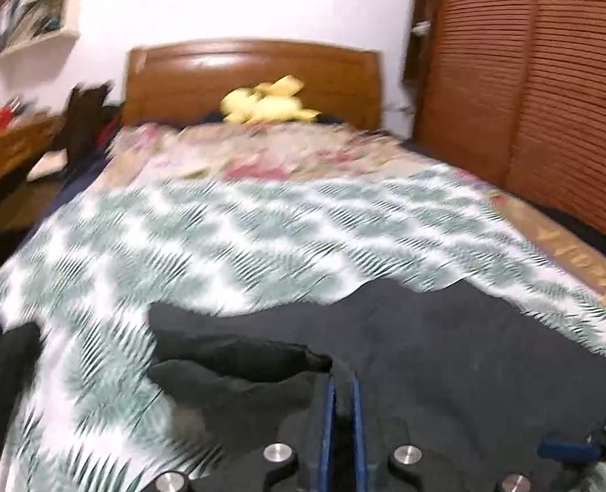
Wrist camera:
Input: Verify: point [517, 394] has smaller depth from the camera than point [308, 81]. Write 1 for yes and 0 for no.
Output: 1
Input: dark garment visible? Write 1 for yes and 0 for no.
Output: 1
